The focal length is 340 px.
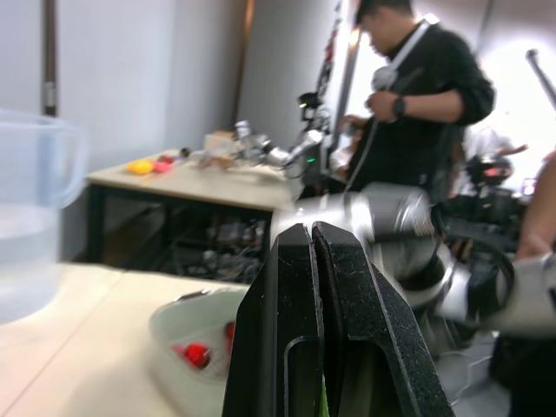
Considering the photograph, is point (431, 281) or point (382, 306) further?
point (431, 281)

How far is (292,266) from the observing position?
6.9 centimetres

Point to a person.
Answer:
[416,95]

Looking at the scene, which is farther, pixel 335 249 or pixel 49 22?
pixel 49 22

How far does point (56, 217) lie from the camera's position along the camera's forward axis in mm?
507

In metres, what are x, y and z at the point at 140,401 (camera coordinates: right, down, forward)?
(-0.147, 0.205, 0.361)

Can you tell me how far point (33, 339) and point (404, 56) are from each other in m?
1.144

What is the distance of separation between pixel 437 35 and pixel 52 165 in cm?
107.3

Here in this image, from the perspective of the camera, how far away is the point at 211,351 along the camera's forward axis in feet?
1.413

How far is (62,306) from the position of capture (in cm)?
50.4

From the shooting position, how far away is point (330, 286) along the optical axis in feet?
0.215

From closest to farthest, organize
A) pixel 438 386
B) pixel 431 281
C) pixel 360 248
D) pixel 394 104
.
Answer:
pixel 438 386
pixel 360 248
pixel 431 281
pixel 394 104

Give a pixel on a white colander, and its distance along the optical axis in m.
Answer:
[188,334], 0.454 m

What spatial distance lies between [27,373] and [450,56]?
118.3 centimetres

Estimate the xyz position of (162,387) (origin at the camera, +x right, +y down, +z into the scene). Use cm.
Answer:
(-13.0, 20.0, 38.1)

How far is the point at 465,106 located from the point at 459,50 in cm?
17.2

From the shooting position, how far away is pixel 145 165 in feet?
4.455

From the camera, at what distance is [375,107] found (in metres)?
0.997

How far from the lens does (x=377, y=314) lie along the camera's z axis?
6.1 centimetres
